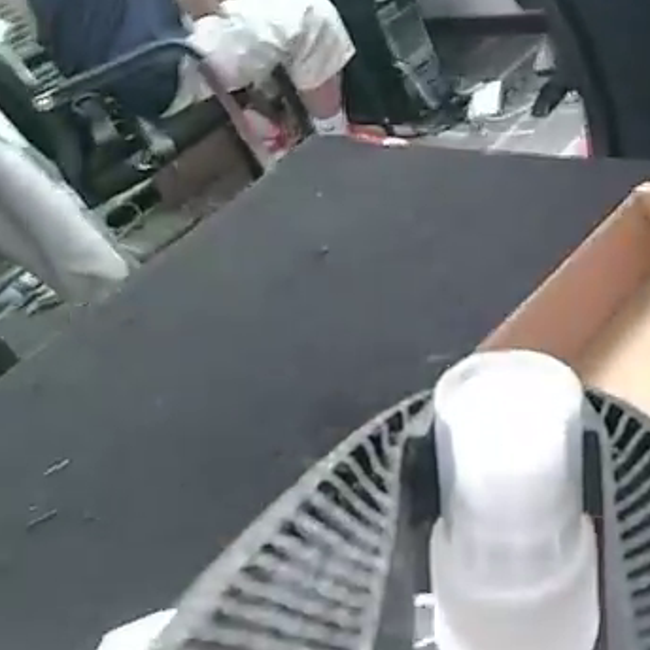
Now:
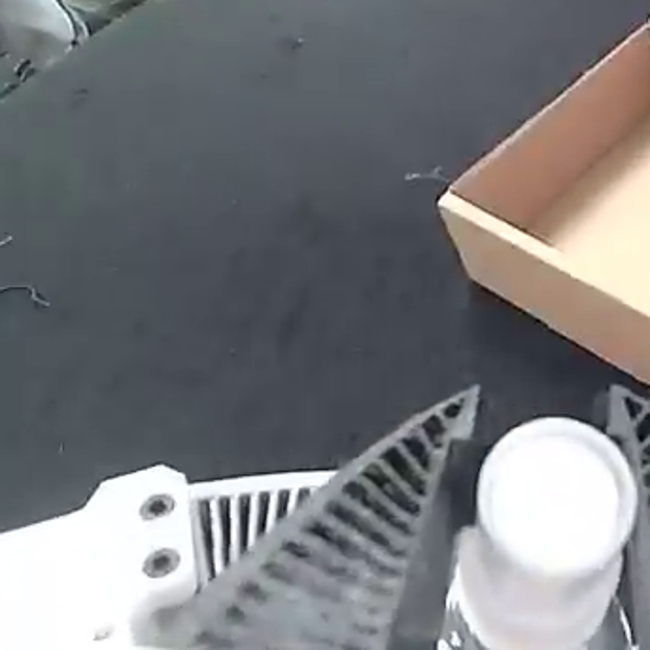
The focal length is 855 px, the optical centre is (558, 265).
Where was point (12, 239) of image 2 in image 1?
[57, 465]
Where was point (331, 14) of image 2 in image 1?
[352, 223]
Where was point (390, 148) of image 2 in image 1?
[411, 335]
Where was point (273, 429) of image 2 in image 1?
hidden
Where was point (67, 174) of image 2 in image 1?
[110, 398]
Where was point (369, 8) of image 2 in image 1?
[386, 213]
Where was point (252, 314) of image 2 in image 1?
hidden
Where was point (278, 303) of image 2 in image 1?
hidden
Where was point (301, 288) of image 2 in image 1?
hidden
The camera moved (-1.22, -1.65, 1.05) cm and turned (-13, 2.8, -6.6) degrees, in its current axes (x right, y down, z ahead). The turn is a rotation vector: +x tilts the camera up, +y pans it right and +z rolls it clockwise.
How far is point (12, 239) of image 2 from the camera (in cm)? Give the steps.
Same point in image 1: (57, 465)
Lens distortion: small
Without the rotation = (57, 465) rotated by (13, -2.8, 6.6) degrees = (1, 209)
Disparity in y = 209 - 239 = -30 px
Pixels from centre = 209 - 265 = -56 px
Depth = (focal length * move down - pixels from centre * move ahead) / disparity = (855 * (-1.65) - (-56) * 1.05) / (-30) = (-1410.75 - (-58.8)) / (-30) = -1351.95 / (-30) = 45.1 cm
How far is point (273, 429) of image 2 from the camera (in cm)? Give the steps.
Same point in image 1: hidden, so can't triangulate
Estimated depth ~ 34.5 cm
